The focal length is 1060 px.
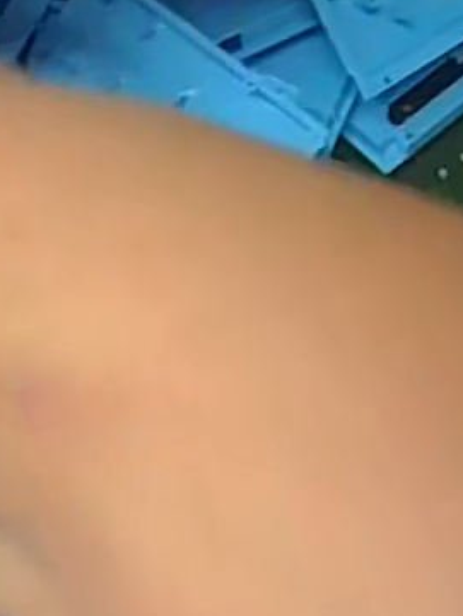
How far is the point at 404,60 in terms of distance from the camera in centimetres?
51.1

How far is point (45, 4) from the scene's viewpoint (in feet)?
1.68

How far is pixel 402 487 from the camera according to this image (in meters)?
0.11

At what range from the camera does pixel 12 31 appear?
512 millimetres

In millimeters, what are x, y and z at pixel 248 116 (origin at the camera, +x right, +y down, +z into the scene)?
(8, -90, 498)

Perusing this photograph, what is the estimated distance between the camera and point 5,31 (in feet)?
1.68

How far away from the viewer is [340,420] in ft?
0.36

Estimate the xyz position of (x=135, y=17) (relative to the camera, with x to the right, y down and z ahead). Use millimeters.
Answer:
(-45, -137, 502)

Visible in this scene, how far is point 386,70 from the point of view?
1.666ft

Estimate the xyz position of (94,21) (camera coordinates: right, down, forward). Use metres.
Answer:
(-0.065, -0.137, 0.510)

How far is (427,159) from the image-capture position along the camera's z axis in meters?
0.58

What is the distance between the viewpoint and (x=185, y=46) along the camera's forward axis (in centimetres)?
49.6
